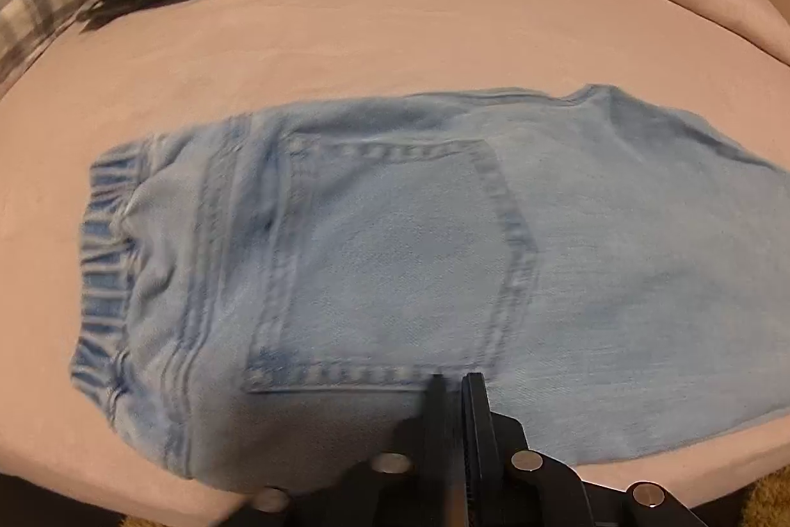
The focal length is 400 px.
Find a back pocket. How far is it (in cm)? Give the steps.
Location: (402, 261)
Edge pixels: (266, 263), (536, 270)
Size in the image = sqrt((536 - 266)^2 + (270 - 263)^2) = 270 px
True size: about 9.6 cm
Distance = focal length * true size / size in the image = 400 * 9.6 / 270 = 14.2 cm
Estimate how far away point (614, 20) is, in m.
0.356
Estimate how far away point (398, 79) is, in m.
0.222
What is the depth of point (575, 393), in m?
0.134
